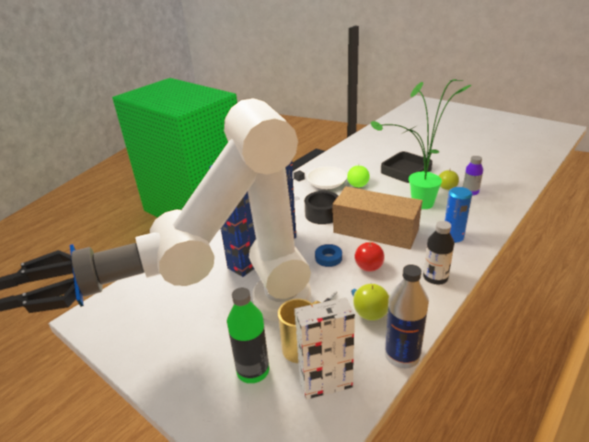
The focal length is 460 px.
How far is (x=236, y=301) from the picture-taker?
0.739 meters

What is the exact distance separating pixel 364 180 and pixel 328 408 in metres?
0.738

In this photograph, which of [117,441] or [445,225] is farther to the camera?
[117,441]

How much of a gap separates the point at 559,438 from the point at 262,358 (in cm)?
60.1

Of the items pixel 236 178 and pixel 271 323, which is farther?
pixel 271 323

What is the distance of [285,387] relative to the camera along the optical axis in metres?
0.818

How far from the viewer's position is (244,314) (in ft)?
2.461

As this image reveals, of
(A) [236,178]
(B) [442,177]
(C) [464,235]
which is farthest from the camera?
(B) [442,177]

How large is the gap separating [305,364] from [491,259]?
0.577 m

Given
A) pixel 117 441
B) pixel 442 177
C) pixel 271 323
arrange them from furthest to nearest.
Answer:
pixel 117 441
pixel 442 177
pixel 271 323

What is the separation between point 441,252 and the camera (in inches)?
38.04

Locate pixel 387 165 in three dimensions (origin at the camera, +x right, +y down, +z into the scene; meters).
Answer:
(0.299, -0.178, 1.472)

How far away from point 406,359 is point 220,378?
33.9cm

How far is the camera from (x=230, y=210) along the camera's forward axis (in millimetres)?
788

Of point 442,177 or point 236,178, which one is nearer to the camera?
point 236,178

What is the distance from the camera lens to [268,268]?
2.897 feet

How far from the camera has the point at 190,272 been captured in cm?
79.1

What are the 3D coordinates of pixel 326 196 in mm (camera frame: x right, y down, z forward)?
(89, -68, 1284)

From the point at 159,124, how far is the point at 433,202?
1606 millimetres

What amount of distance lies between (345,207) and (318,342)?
1.579ft

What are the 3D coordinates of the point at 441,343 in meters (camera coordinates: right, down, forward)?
(0.623, 0.521, 1.949)

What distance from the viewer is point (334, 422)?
0.757 metres

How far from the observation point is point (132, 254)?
0.771m
